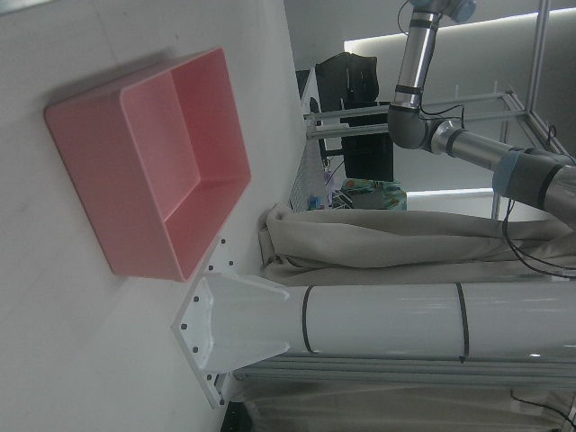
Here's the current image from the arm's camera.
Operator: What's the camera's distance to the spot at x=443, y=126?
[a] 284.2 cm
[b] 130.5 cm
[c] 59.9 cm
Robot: [b]
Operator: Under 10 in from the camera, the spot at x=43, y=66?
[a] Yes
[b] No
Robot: [b]
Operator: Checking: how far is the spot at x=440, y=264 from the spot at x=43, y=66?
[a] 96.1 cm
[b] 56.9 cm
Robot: [a]
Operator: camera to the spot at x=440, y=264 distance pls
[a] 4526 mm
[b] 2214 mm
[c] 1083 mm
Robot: [c]
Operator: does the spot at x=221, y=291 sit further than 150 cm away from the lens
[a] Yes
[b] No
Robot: [b]
